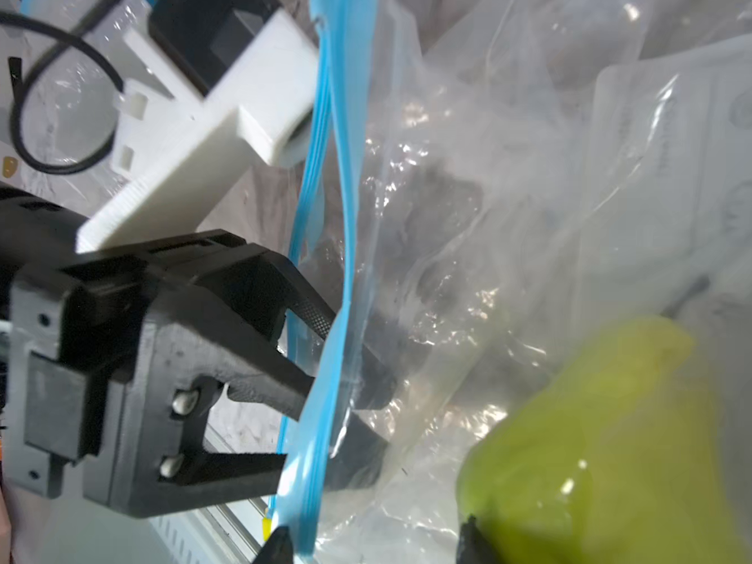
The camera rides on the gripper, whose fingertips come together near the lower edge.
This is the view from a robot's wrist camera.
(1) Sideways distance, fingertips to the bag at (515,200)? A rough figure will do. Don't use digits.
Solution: Right by five centimetres.
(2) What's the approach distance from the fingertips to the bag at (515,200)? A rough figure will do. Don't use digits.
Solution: Eight centimetres.
